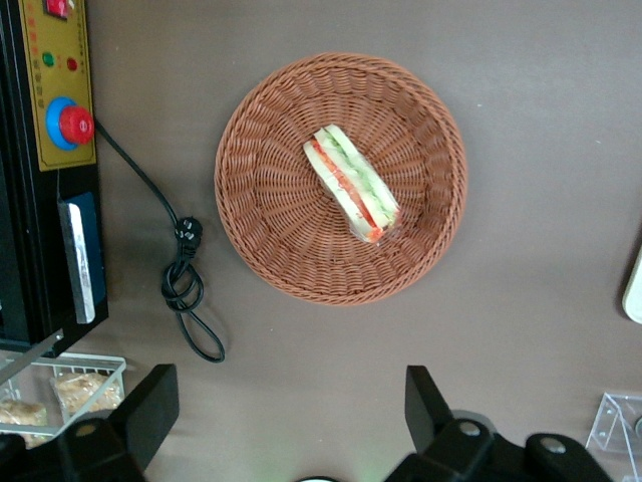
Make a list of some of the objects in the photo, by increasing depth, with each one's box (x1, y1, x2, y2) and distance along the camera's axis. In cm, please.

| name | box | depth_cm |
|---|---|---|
| wrapped sandwich | [304, 125, 399, 243] | 39.3 |
| black machine | [0, 0, 107, 355] | 44.9 |
| brown wicker basket | [215, 53, 466, 305] | 51.0 |
| clear acrylic stand | [586, 393, 642, 482] | 58.6 |
| packaged bread | [52, 373, 123, 414] | 58.7 |
| white plastic basket | [0, 353, 126, 438] | 62.8 |

